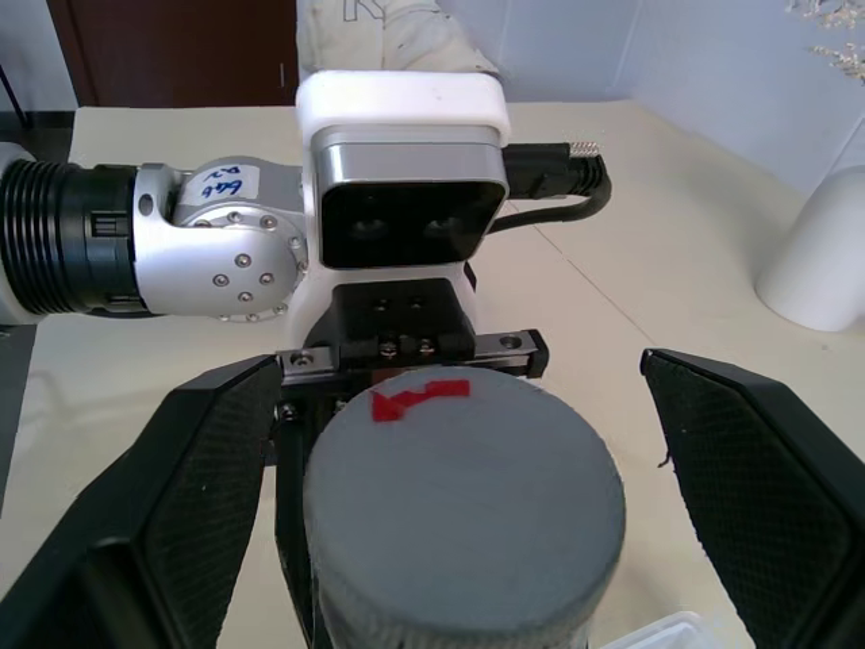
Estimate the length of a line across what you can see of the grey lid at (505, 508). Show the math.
Actual size ≈ 4.2 cm
Endpoints: (306, 508), (623, 508)
Size in the image = 623 - 306 = 317 px
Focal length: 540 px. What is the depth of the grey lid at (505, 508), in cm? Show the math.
Distance from the camera = focal length * actual size / size in the image = 540 * 4.2 / 317 = 7.2 cm
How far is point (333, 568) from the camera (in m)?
0.062
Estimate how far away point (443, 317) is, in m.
0.140
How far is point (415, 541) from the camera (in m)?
0.063
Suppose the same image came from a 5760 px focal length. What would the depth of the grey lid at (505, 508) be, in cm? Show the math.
Distance from the camera = focal length * actual size / size in the image = 5760 * 4.2 / 317 = 76.3 cm
